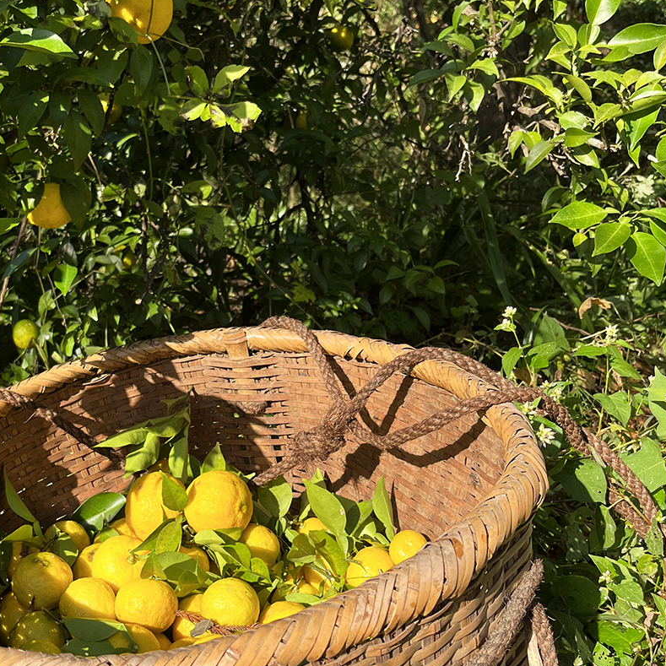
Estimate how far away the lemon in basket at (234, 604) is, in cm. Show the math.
Opposite edges: (201, 601), (259, 602)
True size: about 6.8 cm
Size in the image = sqrt((259 - 201)^2 + (602 - 601)^2) = 58 px
Focal length: about 870 px
Depth = focal length * true size / size in the image = 870 * 6.8 / 58 = 102.0 cm
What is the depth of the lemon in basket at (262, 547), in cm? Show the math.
Opposite edges: (244, 528), (278, 558)
True size: about 6.3 cm
Size in the image = sqrt((278 - 244)^2 + (558 - 528)^2) = 45 px
Depth = focal length * true size / size in the image = 870 * 6.3 / 45 = 121.8 cm
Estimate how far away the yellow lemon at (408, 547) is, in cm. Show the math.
Opposite edges: (392, 562), (424, 536)
True size: about 5.3 cm
Size in the image = sqrt((424 - 392)^2 + (562 - 536)^2) = 41 px
Depth = focal length * true size / size in the image = 870 * 5.3 / 41 = 112.5 cm
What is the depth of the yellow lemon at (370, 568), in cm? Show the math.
Opposite edges: (345, 581), (390, 556)
True size: about 6.7 cm
Size in the image = sqrt((390 - 345)^2 + (581 - 556)^2) = 51 px
Depth = focal length * true size / size in the image = 870 * 6.7 / 51 = 114.3 cm
